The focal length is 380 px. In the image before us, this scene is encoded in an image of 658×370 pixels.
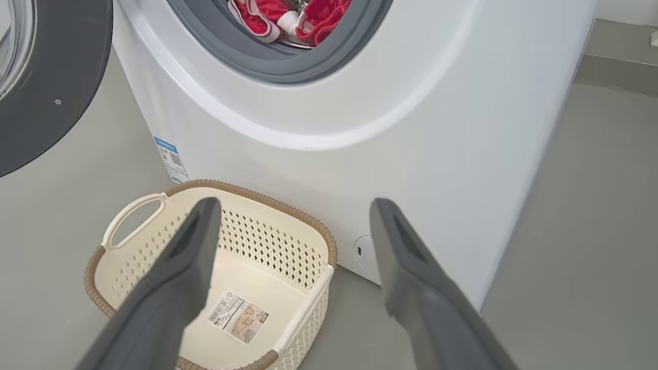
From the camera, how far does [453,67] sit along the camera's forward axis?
28.4 cm

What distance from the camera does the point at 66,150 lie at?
859 mm

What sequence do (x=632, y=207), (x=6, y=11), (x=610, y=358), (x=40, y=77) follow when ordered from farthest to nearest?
(x=632, y=207), (x=610, y=358), (x=40, y=77), (x=6, y=11)

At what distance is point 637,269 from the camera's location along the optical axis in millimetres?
553

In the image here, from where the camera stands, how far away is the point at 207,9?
0.438 metres

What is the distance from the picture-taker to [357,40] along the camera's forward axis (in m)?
0.329

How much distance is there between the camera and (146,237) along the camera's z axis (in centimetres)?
50.9

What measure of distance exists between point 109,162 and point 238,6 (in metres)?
0.556

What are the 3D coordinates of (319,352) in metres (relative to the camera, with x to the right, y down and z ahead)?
(-0.014, 0.205, 0.483)

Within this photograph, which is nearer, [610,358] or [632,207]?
[610,358]

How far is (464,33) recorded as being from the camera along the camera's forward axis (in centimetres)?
26.8

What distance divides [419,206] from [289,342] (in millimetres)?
180

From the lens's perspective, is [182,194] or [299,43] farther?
[182,194]

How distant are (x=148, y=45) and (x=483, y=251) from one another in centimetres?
47.6

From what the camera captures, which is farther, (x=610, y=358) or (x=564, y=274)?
(x=564, y=274)

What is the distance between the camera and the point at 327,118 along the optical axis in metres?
0.406

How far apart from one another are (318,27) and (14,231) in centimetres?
69.8

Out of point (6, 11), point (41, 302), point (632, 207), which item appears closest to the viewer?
point (6, 11)

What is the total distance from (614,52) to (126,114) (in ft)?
3.863

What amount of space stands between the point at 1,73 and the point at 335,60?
380 mm

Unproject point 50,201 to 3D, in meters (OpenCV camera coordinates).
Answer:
(-0.581, 0.037, 0.721)

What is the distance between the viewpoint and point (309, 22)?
0.433 m

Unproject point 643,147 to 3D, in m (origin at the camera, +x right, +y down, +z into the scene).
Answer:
(0.572, -0.070, 0.735)
